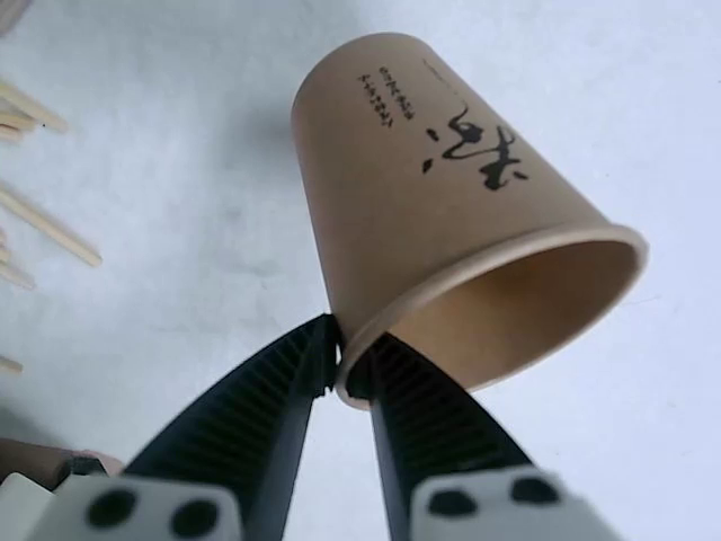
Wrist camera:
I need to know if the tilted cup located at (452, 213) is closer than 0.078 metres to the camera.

No

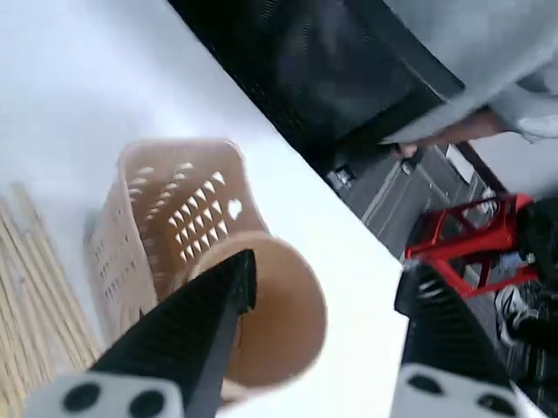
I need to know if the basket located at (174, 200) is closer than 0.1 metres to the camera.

No

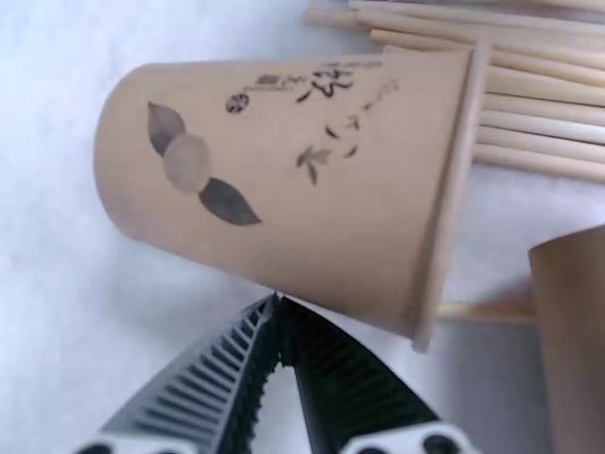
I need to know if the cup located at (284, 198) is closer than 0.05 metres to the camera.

No

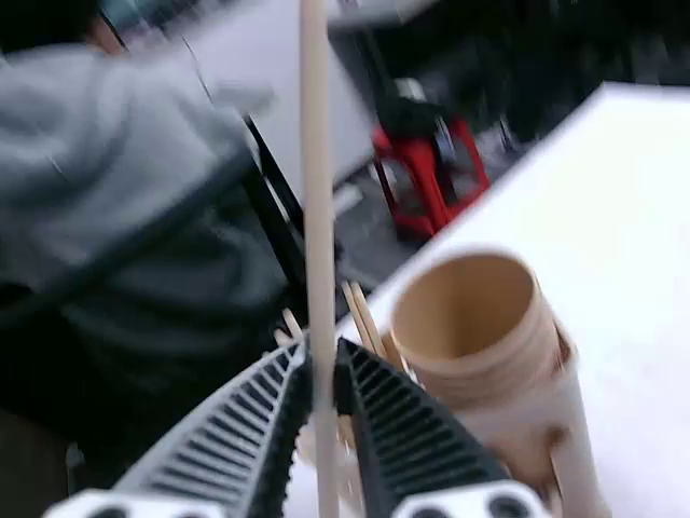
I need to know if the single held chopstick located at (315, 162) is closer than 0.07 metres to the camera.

No

